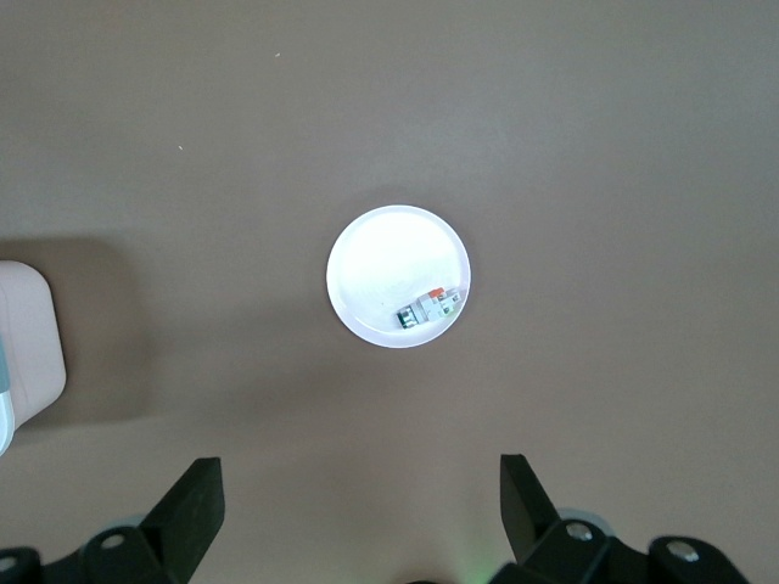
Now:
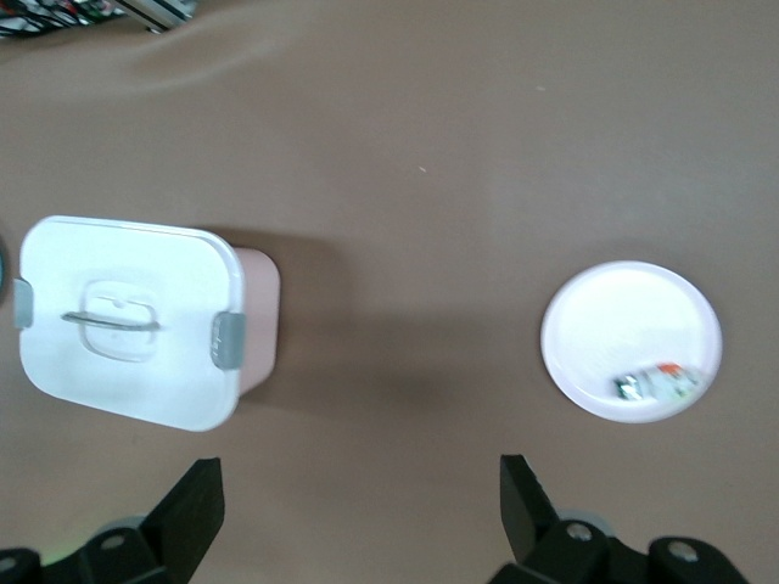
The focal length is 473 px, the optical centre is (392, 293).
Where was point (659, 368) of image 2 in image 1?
[429, 294]
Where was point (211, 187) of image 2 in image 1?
out of view
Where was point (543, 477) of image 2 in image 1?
[359, 415]
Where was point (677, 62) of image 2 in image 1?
[390, 23]
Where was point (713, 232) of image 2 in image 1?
[449, 170]
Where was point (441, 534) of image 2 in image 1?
[282, 495]
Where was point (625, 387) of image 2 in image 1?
[406, 318]
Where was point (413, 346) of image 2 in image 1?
[212, 325]
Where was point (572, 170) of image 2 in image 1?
[323, 131]
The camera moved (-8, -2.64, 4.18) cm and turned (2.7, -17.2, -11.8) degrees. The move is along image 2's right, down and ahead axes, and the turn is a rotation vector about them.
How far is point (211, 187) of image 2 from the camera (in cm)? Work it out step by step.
Same point in image 1: out of view, so can't triangulate
Depth by eye ≈ 69.7 cm
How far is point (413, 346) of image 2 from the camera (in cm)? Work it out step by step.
Same point in image 1: (212, 325)
Lens distortion: small
With the camera's turn undone = (212, 325) rotated by (-2.7, 17.2, 11.8) degrees = (356, 324)
Shift in x = 356 - 413 = -57 px
Pixels from centre = 356 - 392 = -36 px
Depth = (focal length · move right - pixels from centre · move ahead) / shift = (473 · (-8) - (-36) · 4.18) / (-57) = (-3784 - (-150.48)) / (-57) = -3633.52 / (-57) = 63.7 cm
